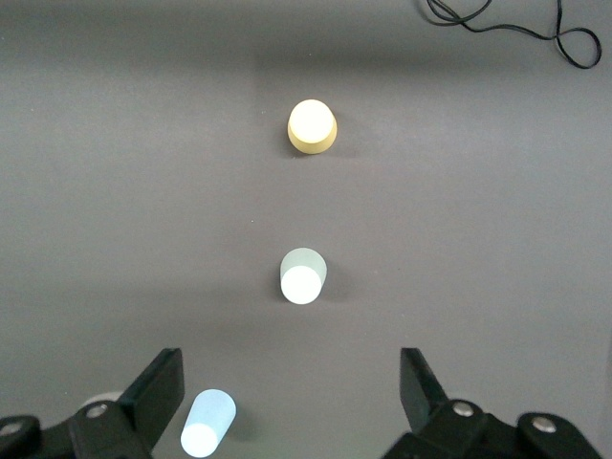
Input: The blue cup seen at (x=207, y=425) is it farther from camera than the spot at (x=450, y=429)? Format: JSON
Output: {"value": true}
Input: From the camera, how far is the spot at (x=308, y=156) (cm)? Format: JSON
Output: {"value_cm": 57.5}
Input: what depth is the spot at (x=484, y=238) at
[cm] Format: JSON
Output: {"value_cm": 58.9}
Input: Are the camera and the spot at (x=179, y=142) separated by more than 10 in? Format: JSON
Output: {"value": true}
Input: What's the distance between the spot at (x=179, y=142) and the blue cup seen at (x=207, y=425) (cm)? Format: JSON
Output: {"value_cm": 43.4}
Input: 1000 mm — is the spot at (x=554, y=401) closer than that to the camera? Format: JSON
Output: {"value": true}
